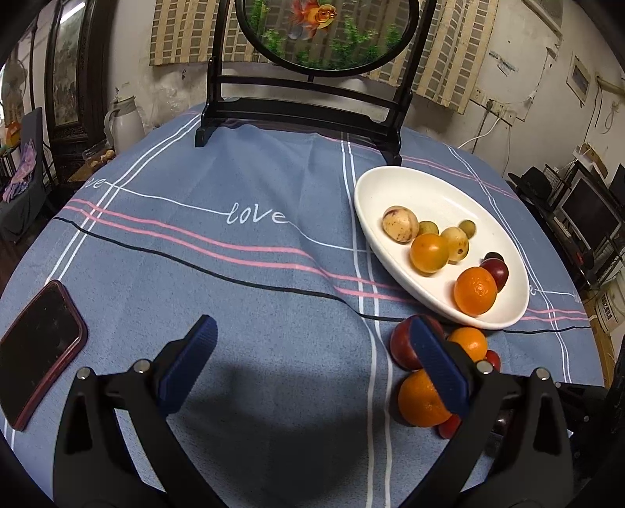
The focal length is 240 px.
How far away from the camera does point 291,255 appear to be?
19.9 cm

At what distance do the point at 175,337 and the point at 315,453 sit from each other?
122 mm

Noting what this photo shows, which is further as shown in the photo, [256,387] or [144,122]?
[144,122]

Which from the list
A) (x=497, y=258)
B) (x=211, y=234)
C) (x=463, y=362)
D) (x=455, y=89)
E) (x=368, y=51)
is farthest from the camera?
(x=455, y=89)

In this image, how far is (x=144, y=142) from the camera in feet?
0.985

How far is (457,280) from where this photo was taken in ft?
0.642

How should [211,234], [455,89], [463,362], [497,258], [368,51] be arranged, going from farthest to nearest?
[455,89] → [368,51] → [497,258] → [211,234] → [463,362]

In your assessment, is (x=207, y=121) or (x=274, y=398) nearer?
(x=274, y=398)

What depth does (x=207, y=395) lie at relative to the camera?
0.122 metres

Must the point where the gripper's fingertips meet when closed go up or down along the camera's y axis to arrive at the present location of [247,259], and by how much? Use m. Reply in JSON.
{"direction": "up", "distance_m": 0.025}

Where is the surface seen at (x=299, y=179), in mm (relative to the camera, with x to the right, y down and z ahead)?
(-16, -86, 294)

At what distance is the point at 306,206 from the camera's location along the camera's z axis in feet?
0.865

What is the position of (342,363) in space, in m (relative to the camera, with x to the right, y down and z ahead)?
(0.021, 0.081, 0.154)

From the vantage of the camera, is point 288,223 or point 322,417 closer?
point 322,417

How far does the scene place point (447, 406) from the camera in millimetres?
63

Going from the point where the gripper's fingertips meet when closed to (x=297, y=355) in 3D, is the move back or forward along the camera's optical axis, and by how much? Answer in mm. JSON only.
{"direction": "forward", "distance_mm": 24}

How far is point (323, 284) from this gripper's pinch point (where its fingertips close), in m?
0.055

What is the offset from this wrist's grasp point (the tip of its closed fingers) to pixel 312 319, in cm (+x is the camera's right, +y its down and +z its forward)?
(0.0, 1.7, 4.1)

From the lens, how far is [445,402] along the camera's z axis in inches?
2.58

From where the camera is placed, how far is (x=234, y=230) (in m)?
0.219

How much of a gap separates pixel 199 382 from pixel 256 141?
349 millimetres

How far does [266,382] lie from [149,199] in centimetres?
22.8

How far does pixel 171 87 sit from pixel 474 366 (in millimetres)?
1368

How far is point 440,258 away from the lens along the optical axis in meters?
0.202

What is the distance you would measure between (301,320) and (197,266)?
9.7 cm

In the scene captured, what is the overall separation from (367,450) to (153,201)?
0.989 ft

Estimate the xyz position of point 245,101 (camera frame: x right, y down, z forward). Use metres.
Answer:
(-0.121, -0.265, 0.365)
